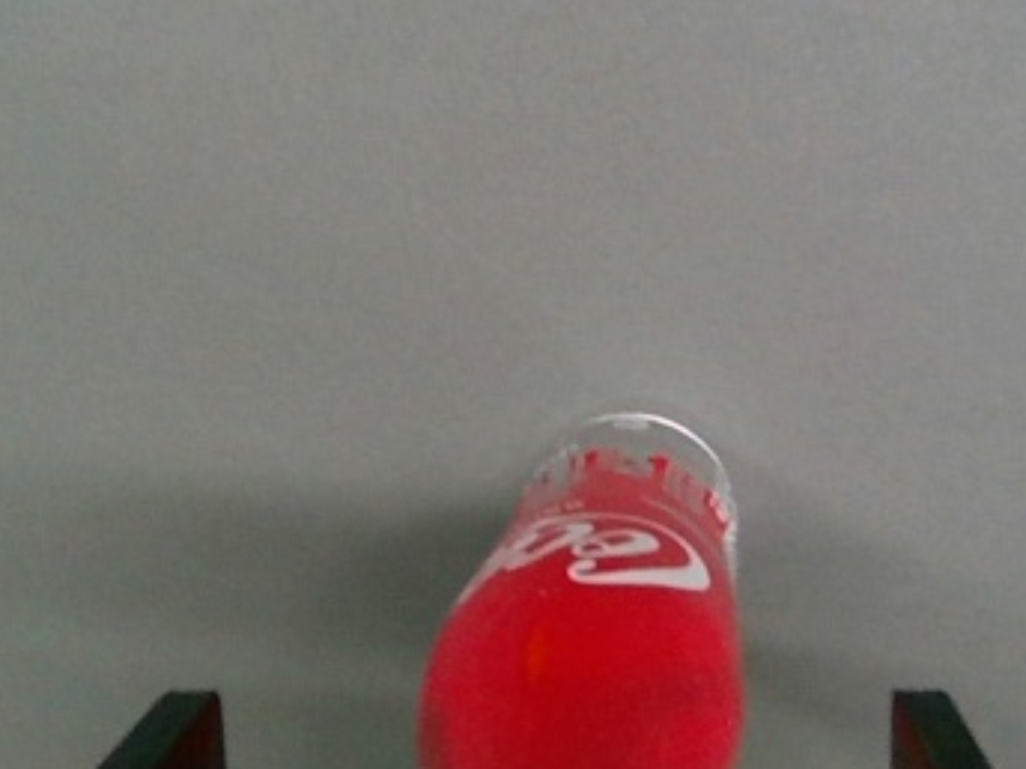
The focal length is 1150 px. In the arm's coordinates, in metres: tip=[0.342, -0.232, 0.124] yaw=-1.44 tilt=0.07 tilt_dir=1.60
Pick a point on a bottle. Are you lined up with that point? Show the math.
Bottle: at (580, 728)
Going straight down, the gripper lands at: (544, 714)
Gap right in the picture ≈ 0.007 m
Gap up in the picture ≈ 0.004 m
Picture right, in the arm's axes = (cos(yaw), sin(yaw)) = (cos(-1.44), sin(-1.44)) = (0.130, -0.991)
Picture up, in the arm's axes = (-sin(yaw), cos(yaw)) = (0.991, 0.130)
Move = gap right × picture right + gap up × picture up = 0.007 × (0.130, -0.991) + 0.004 × (0.991, 0.130) = (0.005, -0.006) m
Goal = tip + move = (0.342, -0.232) + (0.005, -0.006) = (0.347, -0.238) m
Length of the move = √(0.005² + (-0.006)²) = 0.008 m
Lined up (within 0.02 m)? 0.008 < 0.02, so yes
